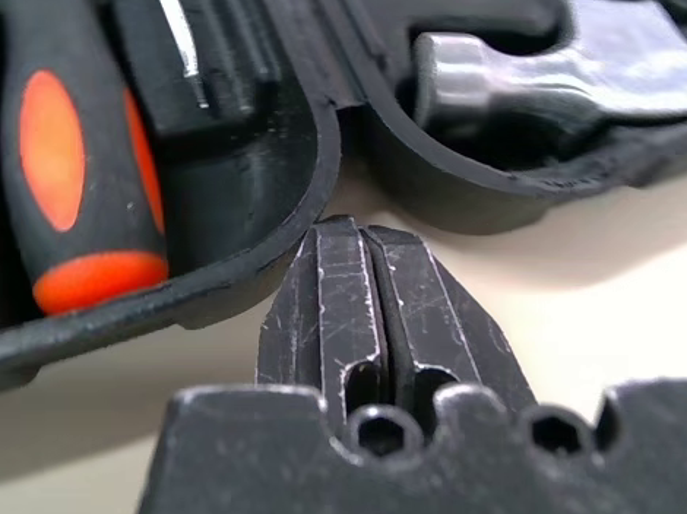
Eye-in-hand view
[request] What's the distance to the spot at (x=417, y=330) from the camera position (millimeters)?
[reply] Looks like 68 millimeters.
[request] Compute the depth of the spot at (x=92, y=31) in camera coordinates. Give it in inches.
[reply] I'd say 4.8 inches.
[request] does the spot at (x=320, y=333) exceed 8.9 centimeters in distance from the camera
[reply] No.
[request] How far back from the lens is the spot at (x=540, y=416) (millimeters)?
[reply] Its depth is about 54 millimeters.
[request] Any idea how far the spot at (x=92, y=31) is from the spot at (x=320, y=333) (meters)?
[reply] I get 0.096 meters.
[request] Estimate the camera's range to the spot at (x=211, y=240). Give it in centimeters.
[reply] The spot at (x=211, y=240) sits about 12.9 centimeters away.
